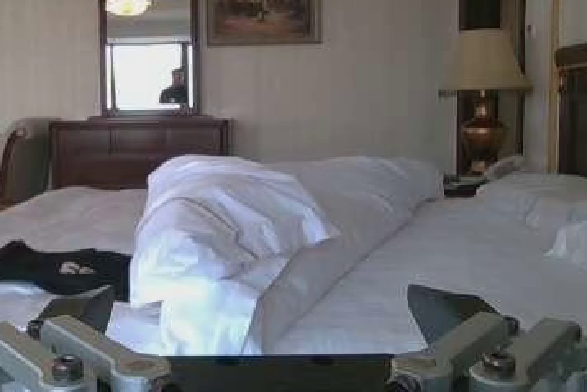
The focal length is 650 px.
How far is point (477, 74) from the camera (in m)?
2.943
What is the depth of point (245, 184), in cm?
119.2
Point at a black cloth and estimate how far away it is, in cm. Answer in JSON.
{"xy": [84, 269], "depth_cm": 126.7}
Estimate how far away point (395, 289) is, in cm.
132.2
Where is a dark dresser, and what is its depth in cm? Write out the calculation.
Position in the image: (99, 151)
Endpoints: (53, 155), (229, 149)
Span in the image = sqrt((229 - 53)^2 + (155 - 149)^2) = 176 px
Physical span ≈ 109.2 cm
Depth = focal length * physical span / span in the image = 650 * 109.2 / 176 = 403.3 cm
